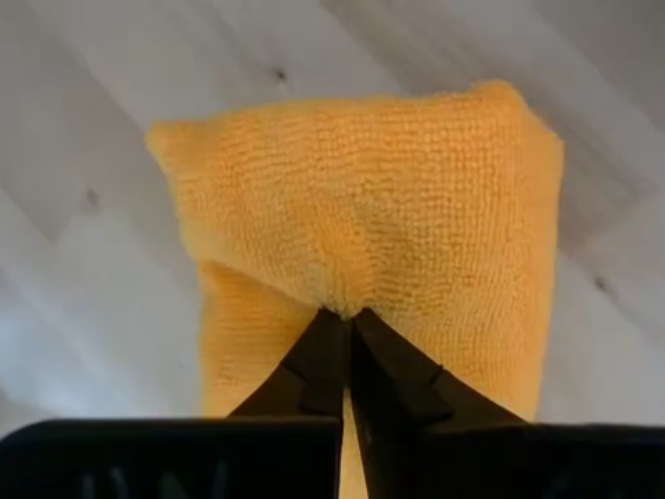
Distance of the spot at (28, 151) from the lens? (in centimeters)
Approx. 22.8 centimeters.
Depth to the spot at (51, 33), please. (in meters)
Approx. 0.206 meters.
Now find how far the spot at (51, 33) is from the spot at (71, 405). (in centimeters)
Approx. 21.3 centimeters.
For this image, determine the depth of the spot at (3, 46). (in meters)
Approx. 0.216 meters.
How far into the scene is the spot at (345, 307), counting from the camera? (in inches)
Approx. 4.1 inches.
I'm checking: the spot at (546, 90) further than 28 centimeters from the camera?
No.
